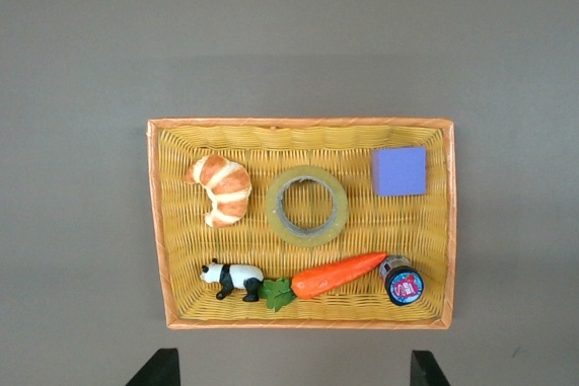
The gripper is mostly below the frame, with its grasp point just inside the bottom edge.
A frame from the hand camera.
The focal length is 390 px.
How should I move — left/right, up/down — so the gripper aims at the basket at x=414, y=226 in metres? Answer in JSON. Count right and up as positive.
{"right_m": 0.149, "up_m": 0.024}
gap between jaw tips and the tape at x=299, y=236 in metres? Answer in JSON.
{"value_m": 0.382}
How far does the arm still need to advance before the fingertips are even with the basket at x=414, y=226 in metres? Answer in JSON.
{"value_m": 0.419}
